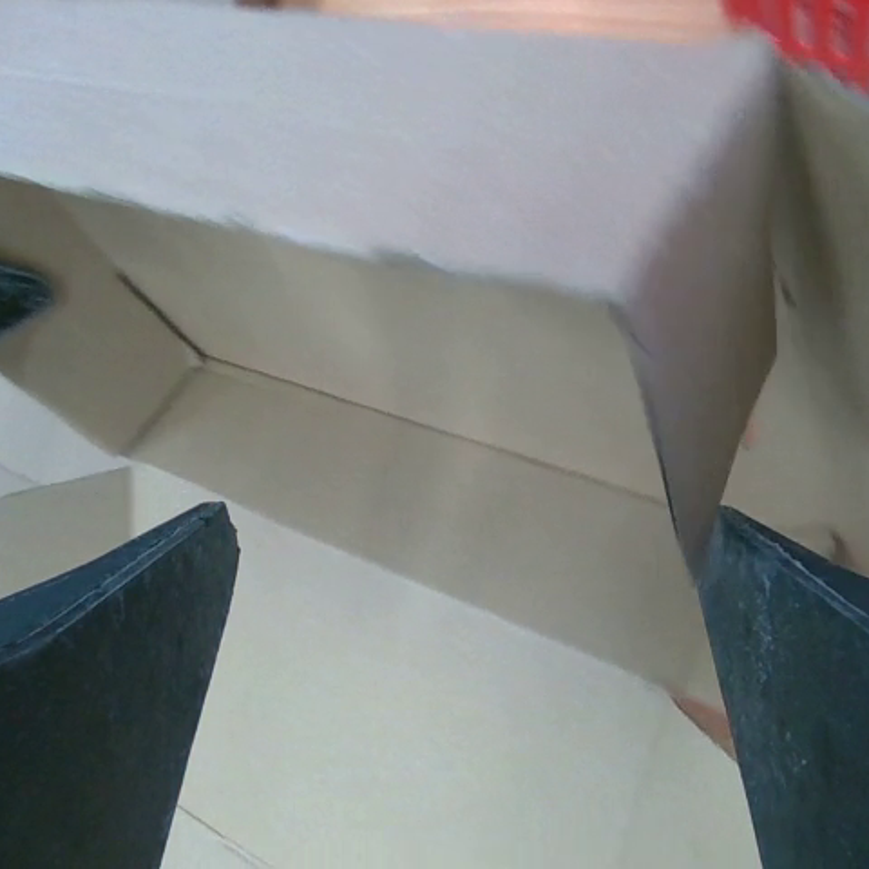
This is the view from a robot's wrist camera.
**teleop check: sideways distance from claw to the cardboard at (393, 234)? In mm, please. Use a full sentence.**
Laterally, the cardboard at (393, 234) lies away from the gripper tips by 3 mm left.

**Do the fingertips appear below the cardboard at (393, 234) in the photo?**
Yes.

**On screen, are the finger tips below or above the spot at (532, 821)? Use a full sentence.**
In the camera image, the finger tips are above the spot at (532, 821).

